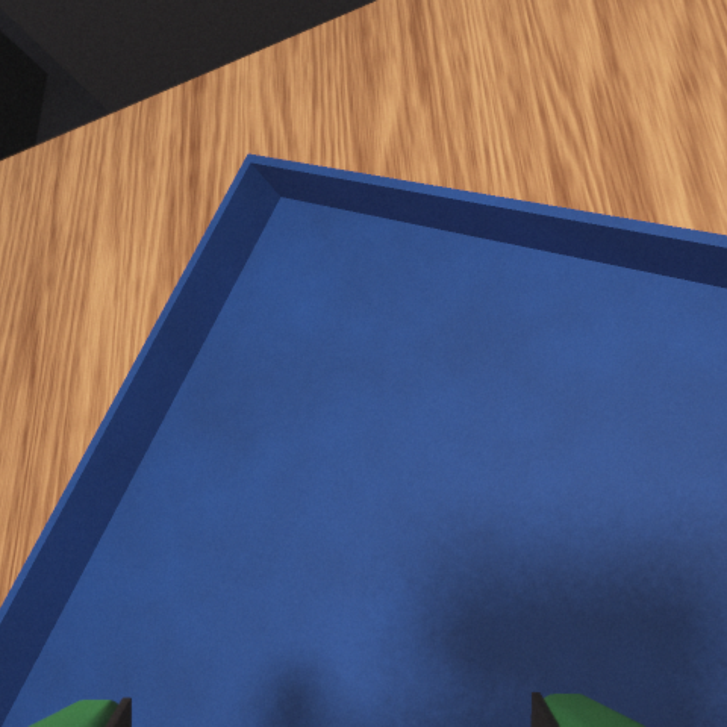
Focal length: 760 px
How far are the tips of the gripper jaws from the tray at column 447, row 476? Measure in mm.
146 mm.
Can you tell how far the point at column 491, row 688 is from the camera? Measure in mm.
237 mm.
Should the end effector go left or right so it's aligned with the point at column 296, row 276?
Left.
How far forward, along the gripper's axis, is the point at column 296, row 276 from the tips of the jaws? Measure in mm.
208 mm.
